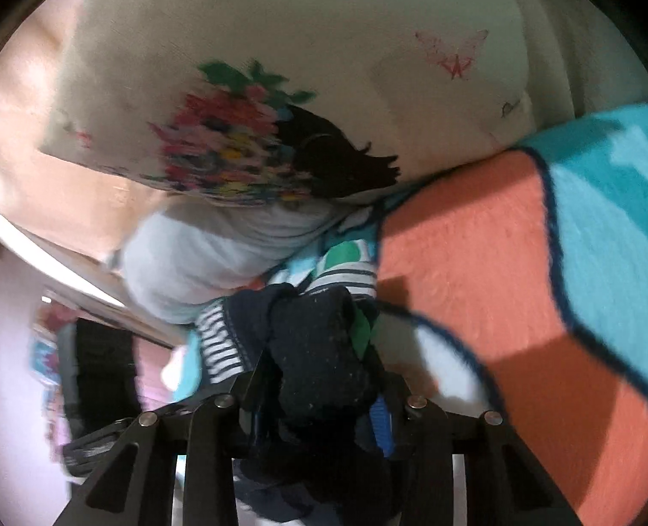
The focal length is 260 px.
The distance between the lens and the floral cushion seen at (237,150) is 12.7 cm.
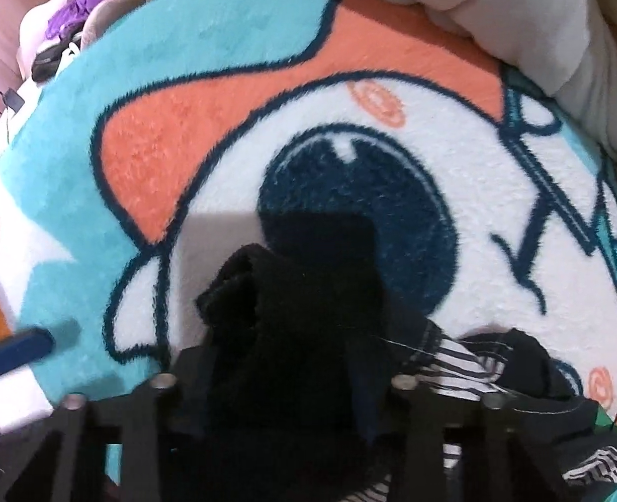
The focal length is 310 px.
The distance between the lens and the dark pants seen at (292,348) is 10.3 cm.
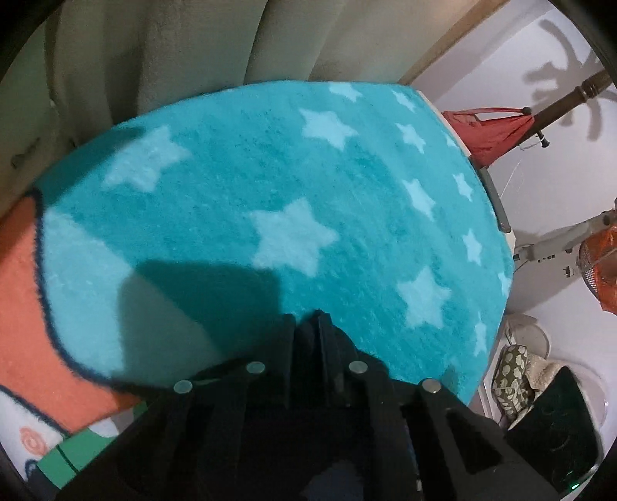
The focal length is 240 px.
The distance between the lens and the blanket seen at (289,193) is 15.3 cm.
